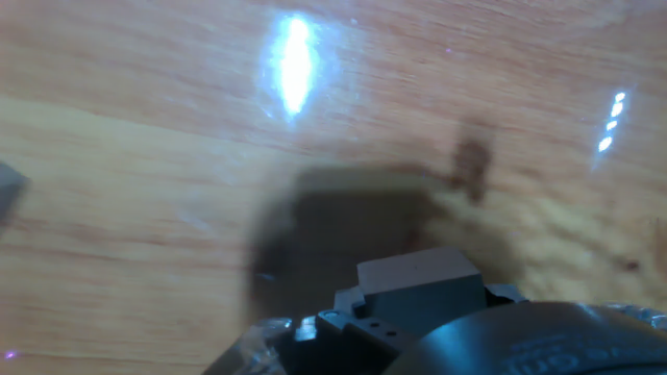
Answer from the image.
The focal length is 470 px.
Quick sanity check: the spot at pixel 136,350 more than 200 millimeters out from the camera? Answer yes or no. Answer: Yes
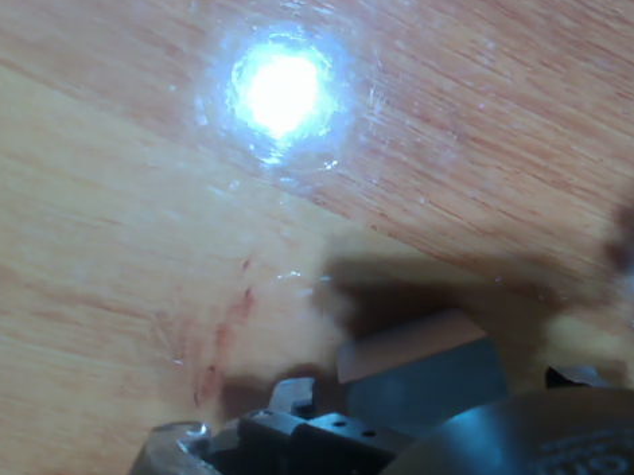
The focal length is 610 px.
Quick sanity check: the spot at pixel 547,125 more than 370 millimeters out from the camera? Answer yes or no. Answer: No
